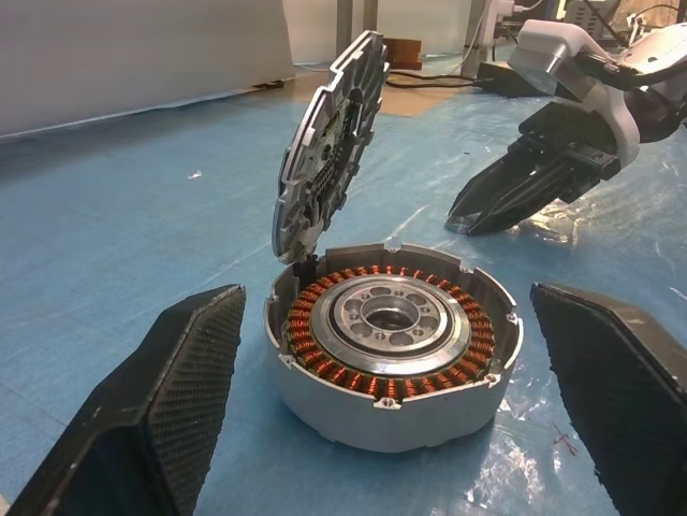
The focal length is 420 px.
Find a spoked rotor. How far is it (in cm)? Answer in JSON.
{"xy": [327, 162], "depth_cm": 16.4}
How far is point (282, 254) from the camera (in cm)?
15.3
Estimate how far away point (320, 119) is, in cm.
13.0
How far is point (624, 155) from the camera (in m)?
0.244
